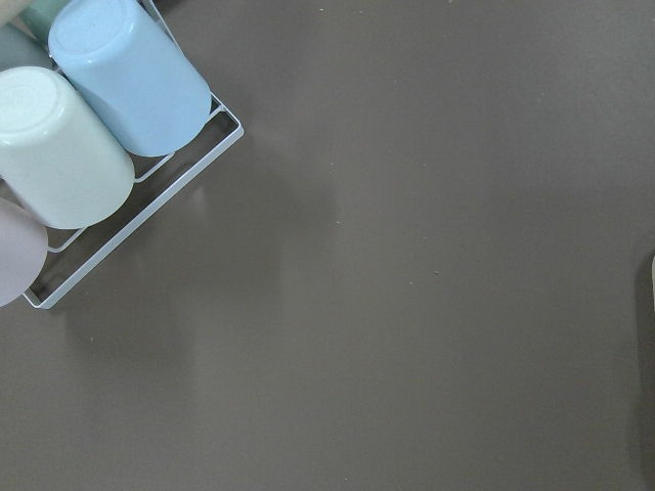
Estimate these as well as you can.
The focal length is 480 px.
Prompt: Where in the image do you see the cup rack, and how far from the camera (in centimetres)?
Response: (237, 132), 41.1 cm

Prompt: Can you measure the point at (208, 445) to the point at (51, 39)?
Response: I get 29.7 cm.

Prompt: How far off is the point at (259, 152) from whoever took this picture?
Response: Maybe 41.5 cm.

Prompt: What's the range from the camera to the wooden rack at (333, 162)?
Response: I don't see any wooden rack in this image.

